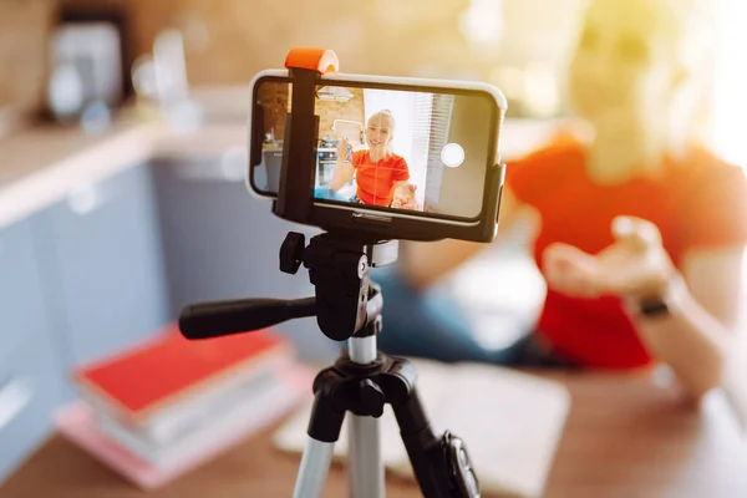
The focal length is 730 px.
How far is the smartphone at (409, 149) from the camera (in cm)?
57.0
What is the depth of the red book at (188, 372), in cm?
102.0
